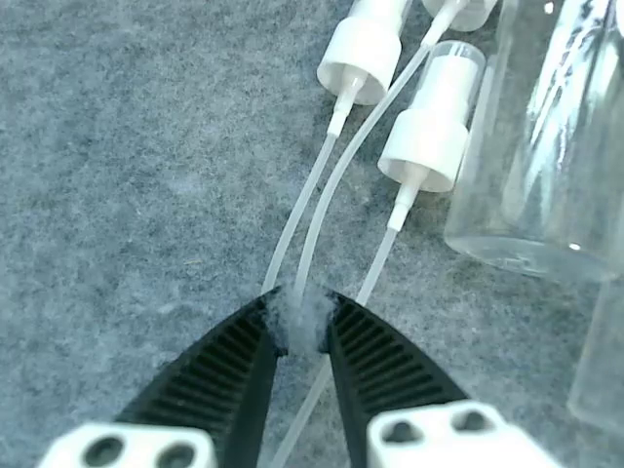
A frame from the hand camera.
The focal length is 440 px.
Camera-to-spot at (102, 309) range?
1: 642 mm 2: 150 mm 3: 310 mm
2
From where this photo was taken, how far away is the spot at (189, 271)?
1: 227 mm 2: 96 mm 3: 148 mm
3
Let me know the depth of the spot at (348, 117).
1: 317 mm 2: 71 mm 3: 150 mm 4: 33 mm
3
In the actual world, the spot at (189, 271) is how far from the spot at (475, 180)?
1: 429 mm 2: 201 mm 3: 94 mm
3
